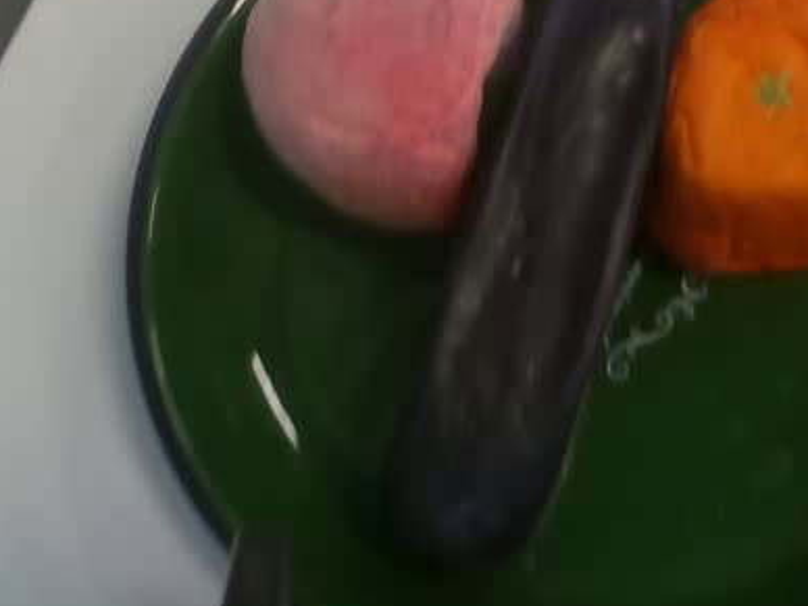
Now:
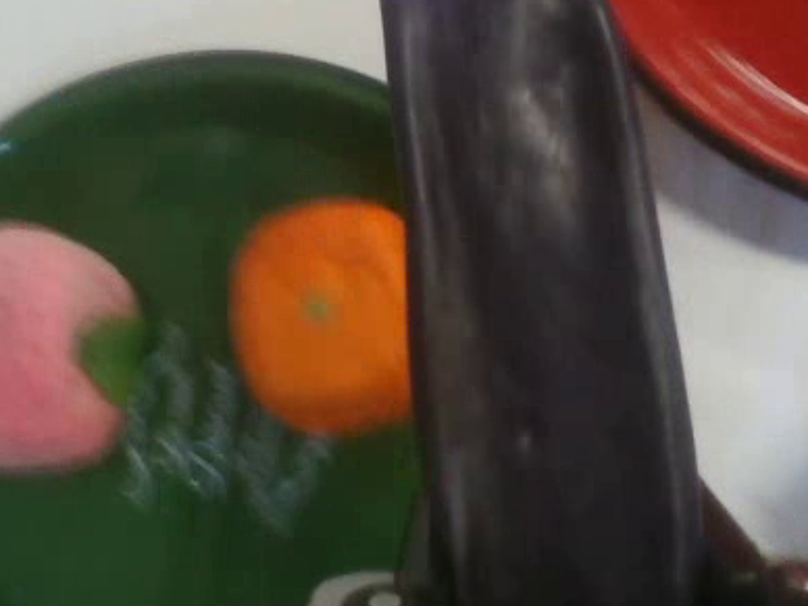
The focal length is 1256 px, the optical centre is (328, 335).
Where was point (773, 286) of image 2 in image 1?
out of view
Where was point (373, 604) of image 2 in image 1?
on the gripper
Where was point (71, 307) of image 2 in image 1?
[507, 33]
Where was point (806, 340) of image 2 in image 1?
out of view
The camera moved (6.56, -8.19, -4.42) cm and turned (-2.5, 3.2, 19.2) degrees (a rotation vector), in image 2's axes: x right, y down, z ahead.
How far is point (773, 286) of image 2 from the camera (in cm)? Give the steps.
Match in image 1: out of view, so can't triangulate
Depth by eye ≈ 35.7 cm
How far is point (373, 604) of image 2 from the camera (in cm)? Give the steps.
Match in image 1: it moves with the camera, so can't triangulate
Depth by eye ≈ 13.6 cm
